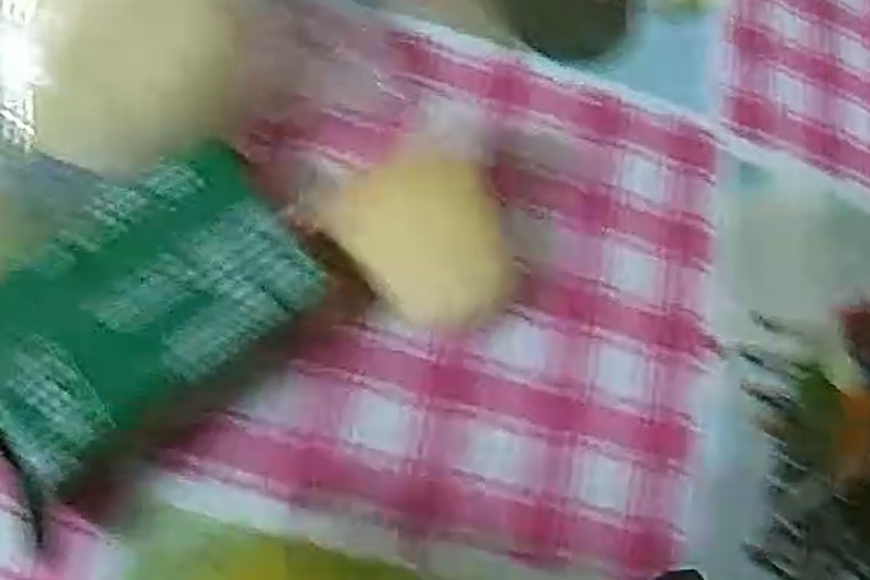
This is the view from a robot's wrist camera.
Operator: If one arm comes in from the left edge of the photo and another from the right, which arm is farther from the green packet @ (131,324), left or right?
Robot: right
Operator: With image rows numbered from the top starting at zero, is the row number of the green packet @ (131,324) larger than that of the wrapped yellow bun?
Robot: yes
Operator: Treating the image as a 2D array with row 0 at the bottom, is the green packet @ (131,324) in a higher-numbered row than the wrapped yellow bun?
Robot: no
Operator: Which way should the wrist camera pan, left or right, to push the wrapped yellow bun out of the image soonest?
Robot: right
